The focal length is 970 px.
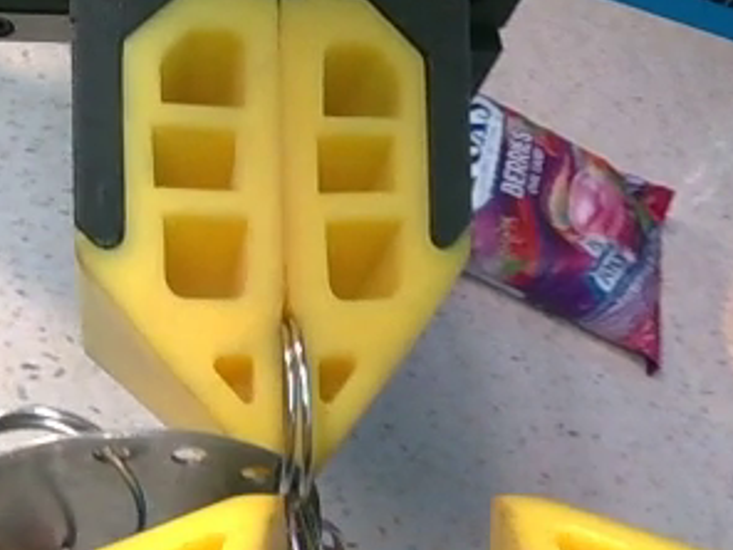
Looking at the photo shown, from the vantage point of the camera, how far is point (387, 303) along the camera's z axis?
4.92 inches

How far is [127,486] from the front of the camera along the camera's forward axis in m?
0.11

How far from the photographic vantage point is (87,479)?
0.356 feet

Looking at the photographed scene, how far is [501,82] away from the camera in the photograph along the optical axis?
23.06 inches

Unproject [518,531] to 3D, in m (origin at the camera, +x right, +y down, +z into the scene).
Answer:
(0.013, 0.021, 0.083)

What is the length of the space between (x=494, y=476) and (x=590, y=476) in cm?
4.9

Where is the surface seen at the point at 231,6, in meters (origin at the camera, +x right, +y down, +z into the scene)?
(-0.017, -0.034, 0.122)

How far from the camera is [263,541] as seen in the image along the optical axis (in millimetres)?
83

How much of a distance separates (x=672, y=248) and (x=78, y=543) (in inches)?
19.07

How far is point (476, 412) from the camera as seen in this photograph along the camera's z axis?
1.360 feet

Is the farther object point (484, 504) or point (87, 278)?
point (484, 504)

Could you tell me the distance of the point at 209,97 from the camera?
0.13m

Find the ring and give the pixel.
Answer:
[288,370]

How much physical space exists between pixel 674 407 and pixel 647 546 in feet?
1.33

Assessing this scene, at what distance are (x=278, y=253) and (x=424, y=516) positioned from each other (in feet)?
0.88

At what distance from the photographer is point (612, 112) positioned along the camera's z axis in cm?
61.9

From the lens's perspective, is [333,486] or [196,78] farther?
[333,486]

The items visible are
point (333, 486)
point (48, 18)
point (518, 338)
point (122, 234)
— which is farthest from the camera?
point (518, 338)
